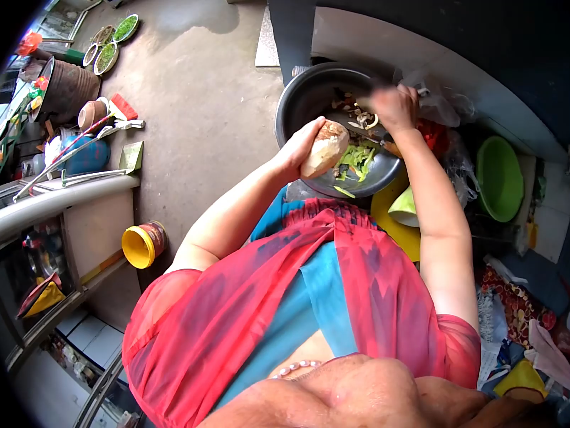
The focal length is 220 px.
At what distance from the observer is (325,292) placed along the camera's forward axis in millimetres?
215

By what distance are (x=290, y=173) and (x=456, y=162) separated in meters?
0.614

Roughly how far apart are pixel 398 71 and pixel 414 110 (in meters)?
0.287

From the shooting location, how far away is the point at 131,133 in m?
1.459

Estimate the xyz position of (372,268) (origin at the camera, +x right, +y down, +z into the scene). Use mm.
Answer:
(99, 62, 230)

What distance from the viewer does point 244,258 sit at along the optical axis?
9.87 inches

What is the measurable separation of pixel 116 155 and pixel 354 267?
211.8cm

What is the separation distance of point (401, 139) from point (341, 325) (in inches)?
13.03

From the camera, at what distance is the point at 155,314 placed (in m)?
0.172

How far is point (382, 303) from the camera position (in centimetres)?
19.7

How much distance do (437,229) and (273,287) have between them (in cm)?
26.5

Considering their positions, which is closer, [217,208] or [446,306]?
[446,306]

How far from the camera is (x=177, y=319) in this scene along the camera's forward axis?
0.171m

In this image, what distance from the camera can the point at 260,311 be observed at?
0.626ft

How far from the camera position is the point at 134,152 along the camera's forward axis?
144.9 centimetres

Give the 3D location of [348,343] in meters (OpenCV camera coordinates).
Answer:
(0.058, 0.123, 0.176)

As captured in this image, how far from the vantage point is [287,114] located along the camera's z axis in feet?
1.771

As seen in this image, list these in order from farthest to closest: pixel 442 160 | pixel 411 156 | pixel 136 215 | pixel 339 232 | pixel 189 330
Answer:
pixel 136 215 → pixel 442 160 → pixel 411 156 → pixel 339 232 → pixel 189 330

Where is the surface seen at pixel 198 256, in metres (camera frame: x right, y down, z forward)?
(-0.135, 0.065, 0.317)

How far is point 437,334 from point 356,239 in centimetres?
15.8

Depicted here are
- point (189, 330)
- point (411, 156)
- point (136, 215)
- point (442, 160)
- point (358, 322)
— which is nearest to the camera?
point (189, 330)

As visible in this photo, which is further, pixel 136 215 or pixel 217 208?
pixel 136 215
